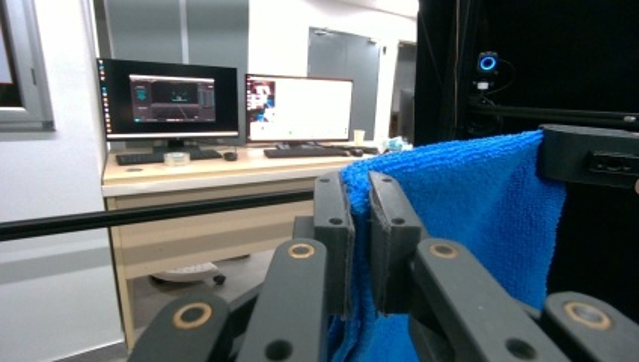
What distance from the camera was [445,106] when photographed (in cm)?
146.1

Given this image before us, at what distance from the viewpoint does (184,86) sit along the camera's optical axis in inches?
61.63

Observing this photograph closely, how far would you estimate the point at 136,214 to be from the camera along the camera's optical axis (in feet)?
3.054

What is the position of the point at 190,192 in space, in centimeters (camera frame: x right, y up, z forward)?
(-50.9, -4.3, 128.6)

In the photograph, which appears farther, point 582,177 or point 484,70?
point 484,70

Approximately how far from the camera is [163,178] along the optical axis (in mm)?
1226

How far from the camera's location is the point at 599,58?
110.8cm

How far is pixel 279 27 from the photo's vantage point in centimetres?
409.0

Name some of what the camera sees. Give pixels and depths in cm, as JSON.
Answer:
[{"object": "blue towel", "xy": [466, 204], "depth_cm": 14.7}]

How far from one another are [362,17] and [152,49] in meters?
3.818

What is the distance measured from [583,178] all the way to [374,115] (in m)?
5.387

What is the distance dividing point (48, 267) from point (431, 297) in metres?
1.441

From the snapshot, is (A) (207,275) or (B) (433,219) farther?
(A) (207,275)

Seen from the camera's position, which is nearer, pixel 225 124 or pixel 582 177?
pixel 582 177

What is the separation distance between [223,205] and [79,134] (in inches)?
20.99

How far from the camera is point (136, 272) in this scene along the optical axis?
1290mm

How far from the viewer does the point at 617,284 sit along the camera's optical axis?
1.128 metres

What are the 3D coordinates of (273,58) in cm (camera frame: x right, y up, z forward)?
(-59.1, 156.9, 415.6)
